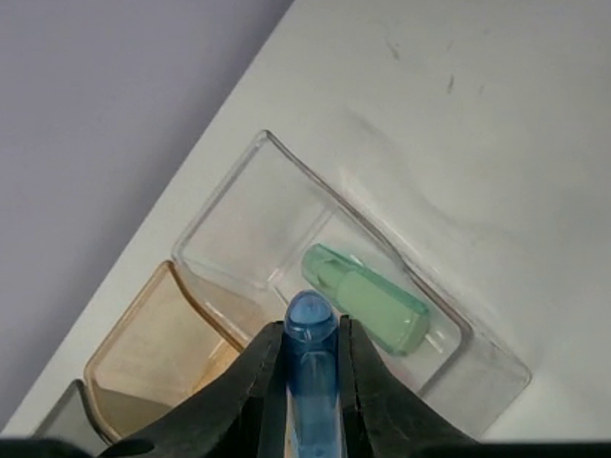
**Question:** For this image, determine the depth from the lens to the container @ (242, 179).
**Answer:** In camera coordinates, the container @ (242, 179) has a depth of 32.3 cm.

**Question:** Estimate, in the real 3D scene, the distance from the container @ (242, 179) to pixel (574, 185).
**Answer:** Measured in 3D, the distance from the container @ (242, 179) to pixel (574, 185) is 16.8 cm.

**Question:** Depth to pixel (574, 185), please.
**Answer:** Along the camera's viewing axis, pixel (574, 185) is 24.0 cm out.

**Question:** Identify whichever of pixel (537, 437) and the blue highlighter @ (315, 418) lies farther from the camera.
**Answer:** Of pixel (537, 437) and the blue highlighter @ (315, 418), the one farther from the camera is pixel (537, 437).

